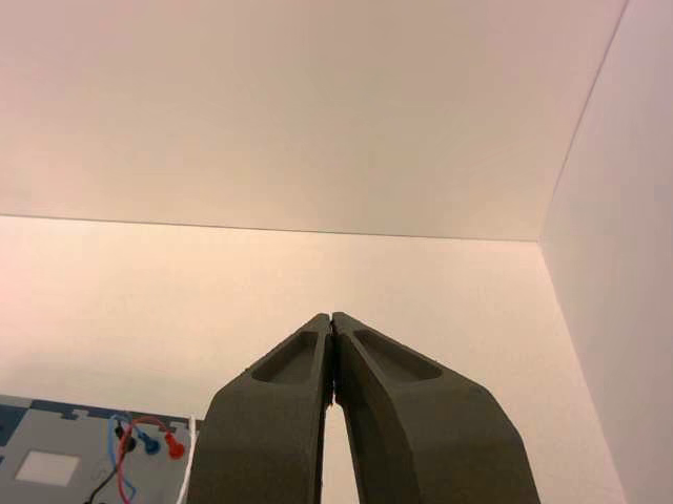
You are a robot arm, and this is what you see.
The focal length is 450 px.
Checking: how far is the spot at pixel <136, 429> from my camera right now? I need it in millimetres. 396 mm
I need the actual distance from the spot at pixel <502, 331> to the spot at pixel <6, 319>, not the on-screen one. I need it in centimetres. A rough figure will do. 67 cm
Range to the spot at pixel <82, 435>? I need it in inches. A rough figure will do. 15 in
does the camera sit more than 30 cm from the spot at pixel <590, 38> yes
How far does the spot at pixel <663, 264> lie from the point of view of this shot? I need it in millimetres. 433 mm
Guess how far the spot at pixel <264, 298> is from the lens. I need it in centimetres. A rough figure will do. 62 cm
